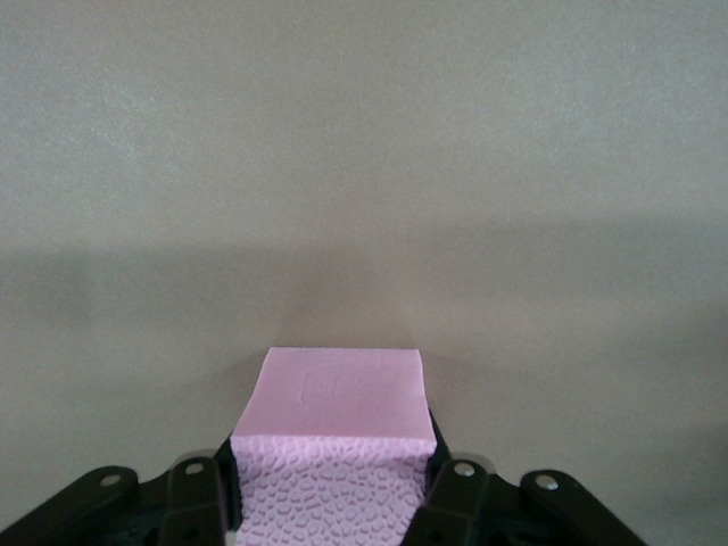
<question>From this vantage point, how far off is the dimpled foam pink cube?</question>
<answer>approximately 0.120 m</answer>
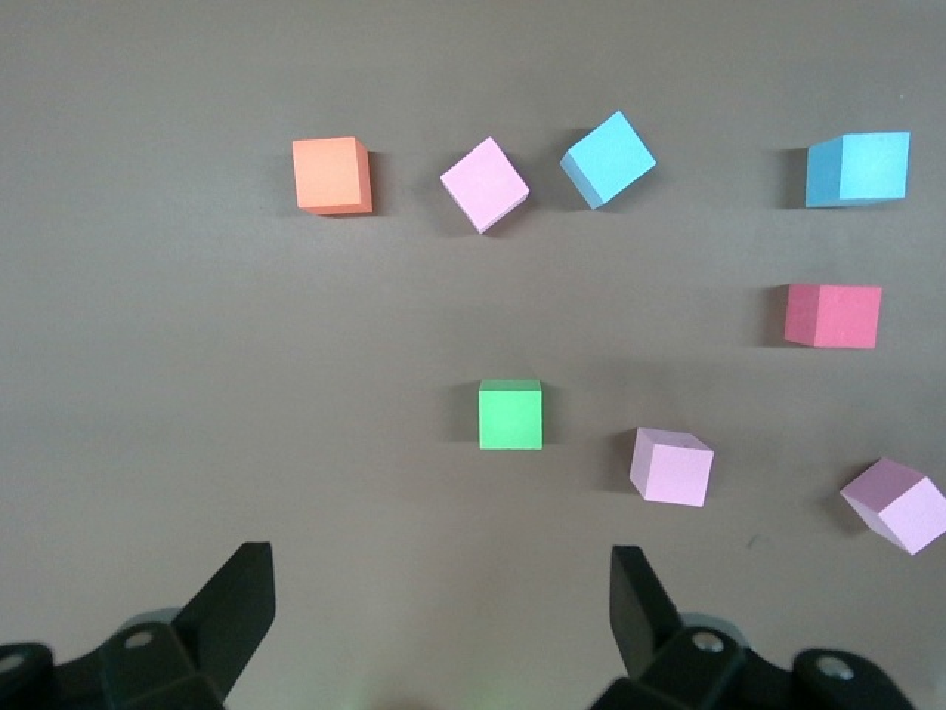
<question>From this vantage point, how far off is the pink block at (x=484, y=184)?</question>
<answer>approximately 0.537 m</answer>
